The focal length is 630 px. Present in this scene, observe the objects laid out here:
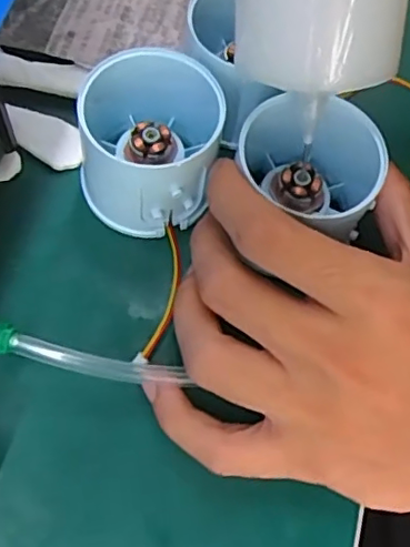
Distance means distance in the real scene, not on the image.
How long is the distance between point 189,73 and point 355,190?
0.080 meters

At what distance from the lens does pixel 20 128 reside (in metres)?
0.253

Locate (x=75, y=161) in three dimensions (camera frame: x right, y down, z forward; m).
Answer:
(-0.054, -0.047, 0.255)

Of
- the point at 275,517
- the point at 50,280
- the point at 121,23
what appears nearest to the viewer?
the point at 275,517

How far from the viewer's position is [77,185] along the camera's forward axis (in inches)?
10.00

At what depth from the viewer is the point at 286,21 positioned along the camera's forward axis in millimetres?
182

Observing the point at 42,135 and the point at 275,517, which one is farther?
the point at 42,135

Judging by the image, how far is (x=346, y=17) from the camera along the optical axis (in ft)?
0.587

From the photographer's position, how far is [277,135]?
24.6 centimetres

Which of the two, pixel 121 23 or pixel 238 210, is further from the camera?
pixel 121 23

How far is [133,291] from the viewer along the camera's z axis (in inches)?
9.53

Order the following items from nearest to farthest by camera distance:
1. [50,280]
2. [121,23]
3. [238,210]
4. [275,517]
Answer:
1. [238,210]
2. [275,517]
3. [50,280]
4. [121,23]

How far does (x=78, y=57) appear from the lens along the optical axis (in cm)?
26.8

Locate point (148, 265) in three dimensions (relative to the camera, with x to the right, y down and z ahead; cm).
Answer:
(-2.2, -0.3, 24.6)

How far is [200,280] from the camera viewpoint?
8.06 inches

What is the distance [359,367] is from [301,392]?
0.063ft

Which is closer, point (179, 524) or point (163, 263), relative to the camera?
point (179, 524)

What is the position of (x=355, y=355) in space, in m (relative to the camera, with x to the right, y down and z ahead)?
(0.044, 0.023, 0.189)

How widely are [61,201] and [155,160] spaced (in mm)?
47

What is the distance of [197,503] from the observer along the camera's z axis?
0.215 metres

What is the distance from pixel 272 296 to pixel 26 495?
0.102 metres

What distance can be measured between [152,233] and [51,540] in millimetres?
109

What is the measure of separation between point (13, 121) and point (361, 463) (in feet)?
0.598
